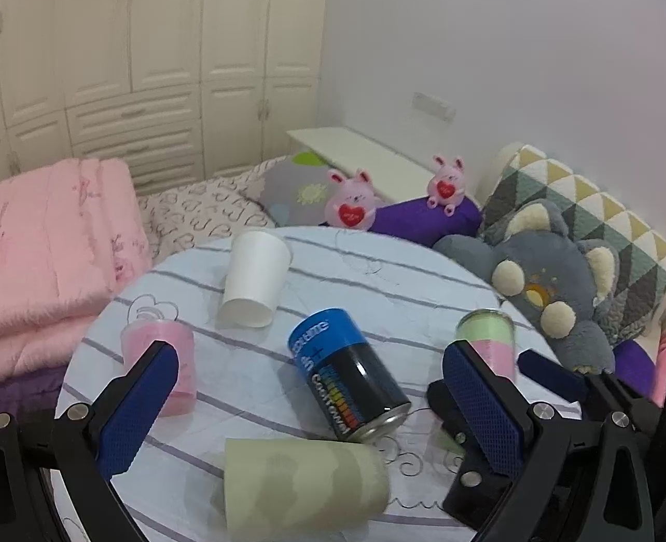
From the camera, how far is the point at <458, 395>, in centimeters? From the lens, the point at <458, 395> is about 9.7 cm away.
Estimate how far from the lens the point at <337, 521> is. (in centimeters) From where the picture was taken, the point at <337, 521> is about 15.7 cm away.
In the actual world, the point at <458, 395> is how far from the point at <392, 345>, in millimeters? The distance separating the point at <458, 395> and the point at <392, 345> is roughly 234 mm.
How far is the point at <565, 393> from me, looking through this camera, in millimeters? The point at <565, 393> lies at roughly 150 mm from the camera.
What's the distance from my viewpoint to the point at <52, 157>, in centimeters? In this image, the depth of the point at <52, 157> is roughly 113.2 cm.
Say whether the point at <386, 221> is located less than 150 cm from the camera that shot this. yes
